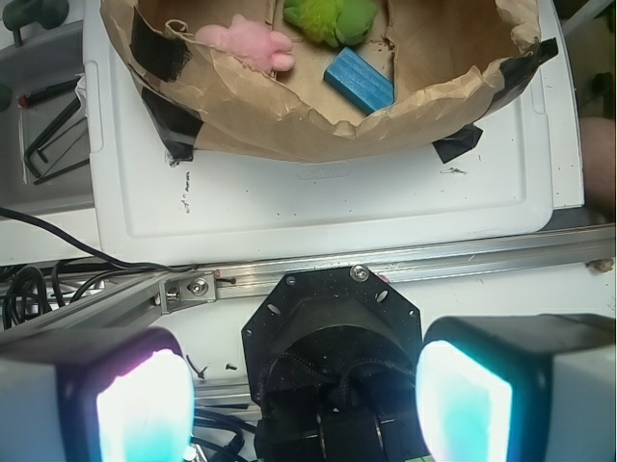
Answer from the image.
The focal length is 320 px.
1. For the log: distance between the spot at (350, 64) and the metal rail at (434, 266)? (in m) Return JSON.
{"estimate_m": 0.185}
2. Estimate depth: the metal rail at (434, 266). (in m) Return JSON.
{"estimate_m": 0.260}
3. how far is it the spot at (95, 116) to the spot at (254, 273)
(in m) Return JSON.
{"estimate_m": 0.203}
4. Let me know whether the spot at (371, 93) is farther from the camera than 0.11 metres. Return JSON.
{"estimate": true}
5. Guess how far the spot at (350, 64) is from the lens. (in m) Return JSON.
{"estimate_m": 0.268}
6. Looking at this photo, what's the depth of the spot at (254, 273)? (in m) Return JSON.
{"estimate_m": 0.264}
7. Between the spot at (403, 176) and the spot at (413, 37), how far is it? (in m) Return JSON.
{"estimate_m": 0.130}
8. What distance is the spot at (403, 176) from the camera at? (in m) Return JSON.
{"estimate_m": 0.266}
